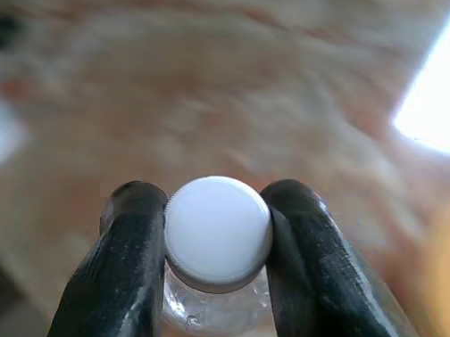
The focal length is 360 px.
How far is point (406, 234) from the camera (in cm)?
22.2
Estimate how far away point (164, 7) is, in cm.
35.8
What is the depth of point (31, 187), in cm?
27.3
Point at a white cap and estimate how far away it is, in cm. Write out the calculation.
Location: (218, 218)
Endpoints: (218, 176), (218, 291)
Span in the image = 291 - 176 = 115 px
Actual span: about 2.8 cm
Distance = focal length * actual span / span in the image = 360 * 2.8 / 115 = 8.8 cm
